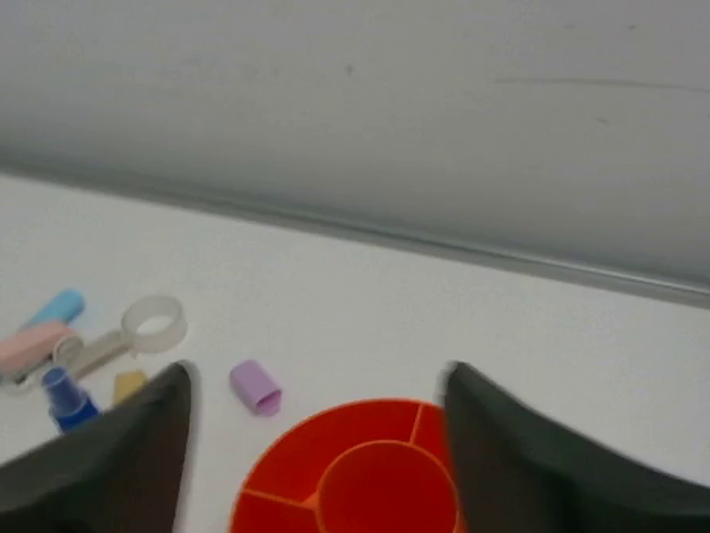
Sideways adjustment for the lilac cap? I need it in cm.
Left 4.9 centimeters.

how far sideways is the small blue bottle from the tool tip
I need it in cm.
Left 13.0 centimeters.

Estimate how much forward motion is left before the fingertips draw even with the lilac cap. I need it in cm.
~15.8 centimeters.

If the end effector travels 10 centimeters straight along where it's pointed, does it stop short of the small blue bottle?
No.

